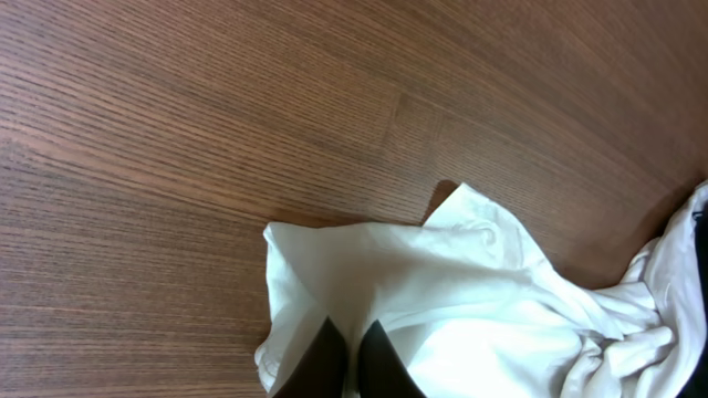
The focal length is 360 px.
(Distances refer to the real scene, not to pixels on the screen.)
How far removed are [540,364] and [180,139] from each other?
29.8 cm

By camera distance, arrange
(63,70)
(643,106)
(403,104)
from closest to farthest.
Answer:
1. (63,70)
2. (403,104)
3. (643,106)

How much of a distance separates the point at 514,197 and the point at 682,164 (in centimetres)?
29.0

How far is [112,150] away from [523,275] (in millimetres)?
268

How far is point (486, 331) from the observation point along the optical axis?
0.25 metres

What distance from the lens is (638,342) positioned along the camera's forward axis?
0.33 metres

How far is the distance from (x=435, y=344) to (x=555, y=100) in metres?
0.22

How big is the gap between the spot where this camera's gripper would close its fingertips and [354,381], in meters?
0.02

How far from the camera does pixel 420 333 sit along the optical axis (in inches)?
8.84

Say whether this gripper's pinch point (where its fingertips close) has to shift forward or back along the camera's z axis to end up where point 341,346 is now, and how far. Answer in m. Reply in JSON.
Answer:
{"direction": "back", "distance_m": 0.020}

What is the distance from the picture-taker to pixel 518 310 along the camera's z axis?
26.2 cm

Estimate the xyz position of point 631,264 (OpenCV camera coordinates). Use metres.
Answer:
(0.291, 0.068, 0.374)

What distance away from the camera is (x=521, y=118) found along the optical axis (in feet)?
0.90

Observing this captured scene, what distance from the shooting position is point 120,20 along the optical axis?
5.96 inches

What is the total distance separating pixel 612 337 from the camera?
316 millimetres

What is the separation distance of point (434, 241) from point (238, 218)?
0.12 m

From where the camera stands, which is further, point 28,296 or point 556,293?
point 556,293

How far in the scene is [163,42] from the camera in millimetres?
160

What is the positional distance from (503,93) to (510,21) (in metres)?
0.05

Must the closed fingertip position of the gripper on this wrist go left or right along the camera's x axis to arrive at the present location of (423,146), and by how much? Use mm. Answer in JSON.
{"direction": "right", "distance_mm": 45}

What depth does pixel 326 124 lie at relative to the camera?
7.88 inches

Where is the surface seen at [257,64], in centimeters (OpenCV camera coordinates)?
(-4.9, -6.8, 18.0)

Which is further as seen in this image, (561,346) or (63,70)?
(561,346)

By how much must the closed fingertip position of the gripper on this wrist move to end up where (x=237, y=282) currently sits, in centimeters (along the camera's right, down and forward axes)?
(-5.9, 0.9, 8.9)

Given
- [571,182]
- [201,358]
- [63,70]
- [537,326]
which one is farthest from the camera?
[571,182]

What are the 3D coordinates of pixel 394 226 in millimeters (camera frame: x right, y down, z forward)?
(25, 16, 224)

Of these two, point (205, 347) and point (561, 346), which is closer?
point (205, 347)
